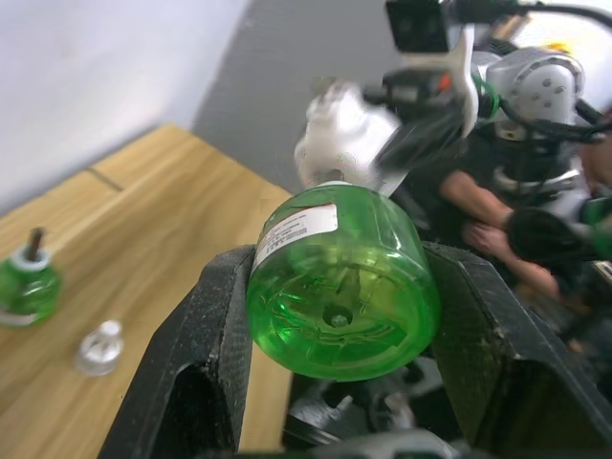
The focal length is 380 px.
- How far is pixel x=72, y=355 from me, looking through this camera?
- About 26.4 cm
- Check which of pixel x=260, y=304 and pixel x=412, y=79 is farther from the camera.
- Pixel x=412, y=79
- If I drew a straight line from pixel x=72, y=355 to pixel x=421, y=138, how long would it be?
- About 27.0 cm
